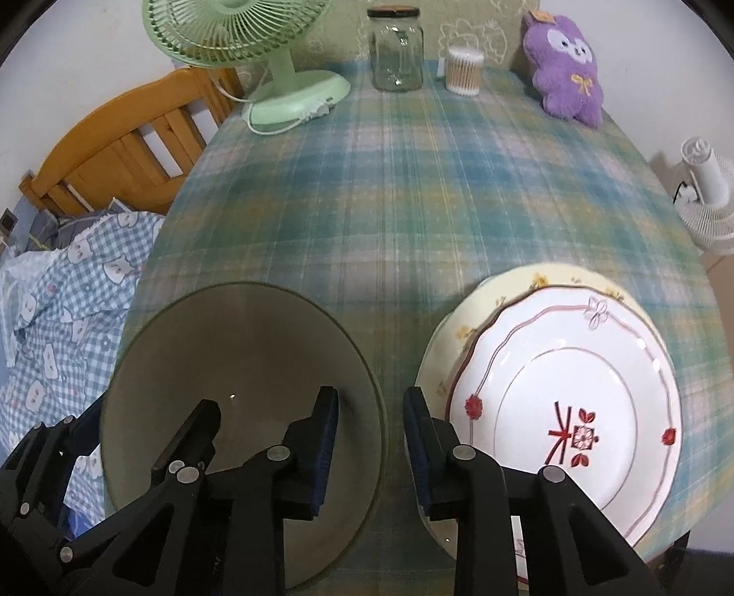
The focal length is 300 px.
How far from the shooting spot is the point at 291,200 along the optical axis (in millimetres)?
272

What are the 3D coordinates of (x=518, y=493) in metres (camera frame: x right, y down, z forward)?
(0.041, 0.052, 0.060)

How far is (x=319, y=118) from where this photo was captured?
0.345 meters

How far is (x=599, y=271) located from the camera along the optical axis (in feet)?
0.690

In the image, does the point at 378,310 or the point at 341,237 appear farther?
the point at 341,237

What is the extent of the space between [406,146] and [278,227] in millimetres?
165

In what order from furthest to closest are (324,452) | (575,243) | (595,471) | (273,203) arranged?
(273,203) → (575,243) → (595,471) → (324,452)

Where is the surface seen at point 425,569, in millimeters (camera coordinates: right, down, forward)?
(37, 169, 127)

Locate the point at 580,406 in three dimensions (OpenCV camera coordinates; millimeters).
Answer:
(132, 65, 142)

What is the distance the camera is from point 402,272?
224 millimetres

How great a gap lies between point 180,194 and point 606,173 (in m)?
0.544

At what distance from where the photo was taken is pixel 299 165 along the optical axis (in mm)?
297

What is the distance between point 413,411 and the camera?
9.6 cm

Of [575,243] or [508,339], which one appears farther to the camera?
[575,243]

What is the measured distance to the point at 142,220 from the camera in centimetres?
62.2

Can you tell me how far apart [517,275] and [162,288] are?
0.300 metres

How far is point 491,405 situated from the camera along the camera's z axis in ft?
0.460

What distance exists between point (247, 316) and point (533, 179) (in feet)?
0.986

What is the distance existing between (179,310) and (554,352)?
0.207m

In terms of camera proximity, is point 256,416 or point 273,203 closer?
point 256,416

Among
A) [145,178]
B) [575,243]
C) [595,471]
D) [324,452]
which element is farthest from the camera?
[145,178]

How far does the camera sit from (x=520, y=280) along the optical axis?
0.167 metres

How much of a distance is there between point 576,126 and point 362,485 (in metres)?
0.528
